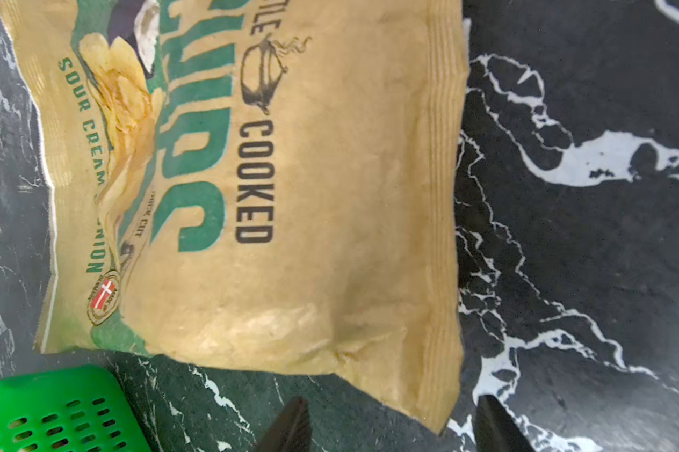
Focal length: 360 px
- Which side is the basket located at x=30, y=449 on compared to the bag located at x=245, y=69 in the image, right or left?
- left
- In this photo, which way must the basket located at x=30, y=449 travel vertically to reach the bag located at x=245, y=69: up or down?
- up
